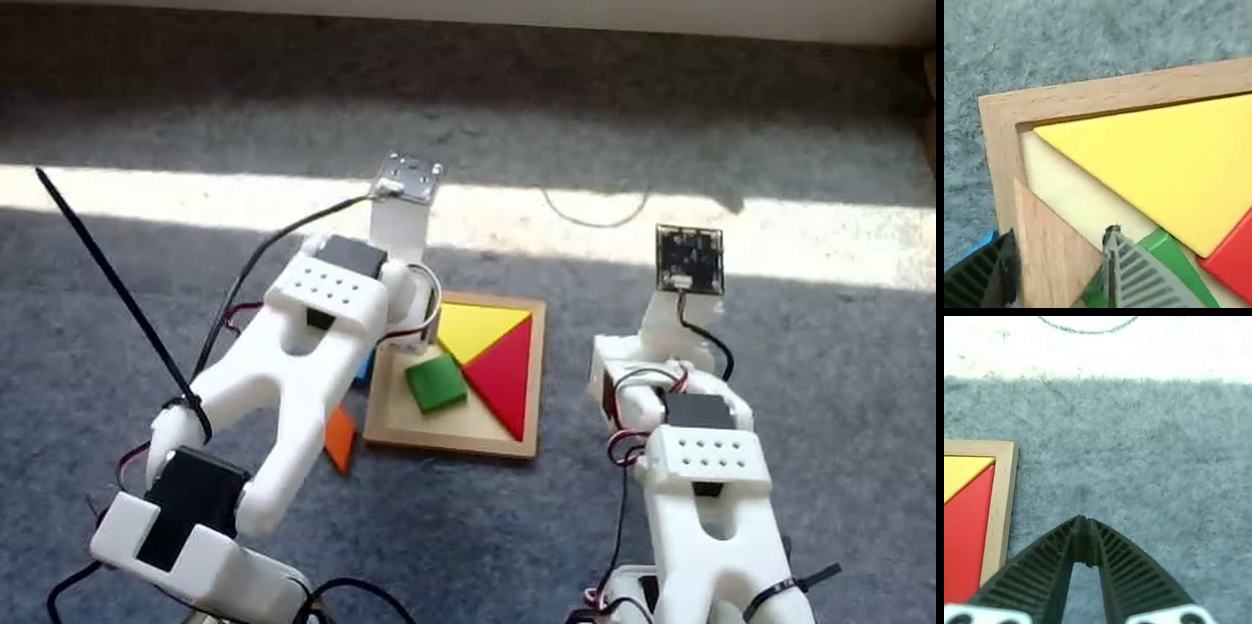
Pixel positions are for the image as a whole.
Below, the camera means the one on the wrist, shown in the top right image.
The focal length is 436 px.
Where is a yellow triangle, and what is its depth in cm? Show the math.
Position in the image: (1194, 159)
Edge pixels: (1191, 102), (1213, 249)
Span in pixels = √((1213 - 1191)² + (249 - 102)²) = 149 px
Real span ≈ 4.7 cm
Depth = focal length · real span / span in pixels = 436 · 4.7 / 149 = 13.8 cm
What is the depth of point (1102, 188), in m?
0.14
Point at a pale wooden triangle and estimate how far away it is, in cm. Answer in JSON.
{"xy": [1050, 291], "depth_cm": 12.4}
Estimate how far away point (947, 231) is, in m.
0.15
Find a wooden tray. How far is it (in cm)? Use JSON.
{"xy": [1000, 144], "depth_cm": 13.6}
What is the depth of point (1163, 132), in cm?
13.3
